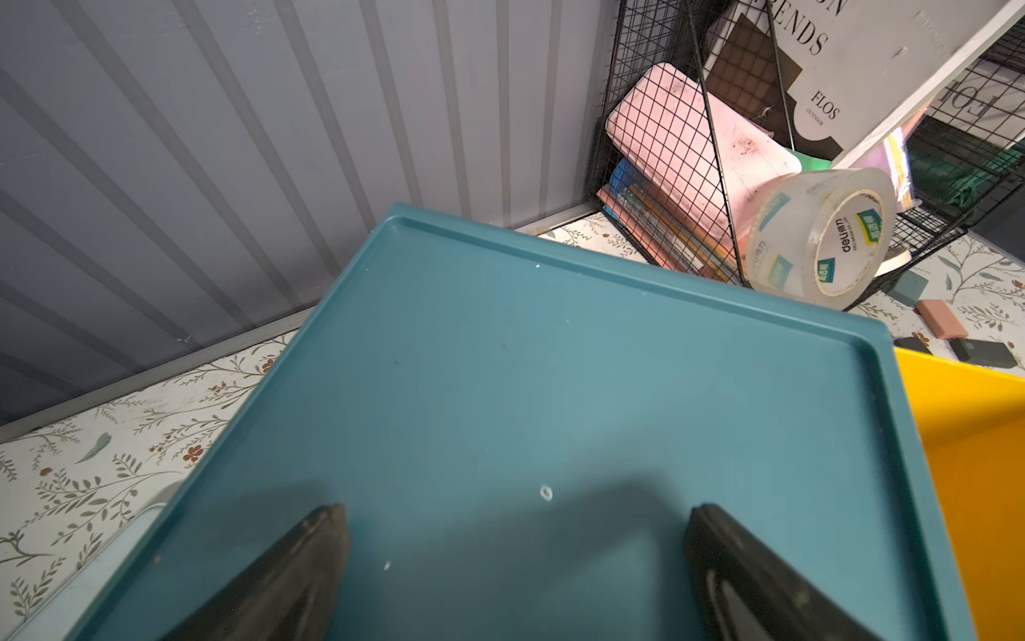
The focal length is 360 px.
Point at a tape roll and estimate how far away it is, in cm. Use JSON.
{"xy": [820, 236], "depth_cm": 27.2}
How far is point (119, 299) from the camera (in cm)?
33.9
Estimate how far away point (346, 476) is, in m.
0.105
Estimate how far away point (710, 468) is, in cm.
10.6
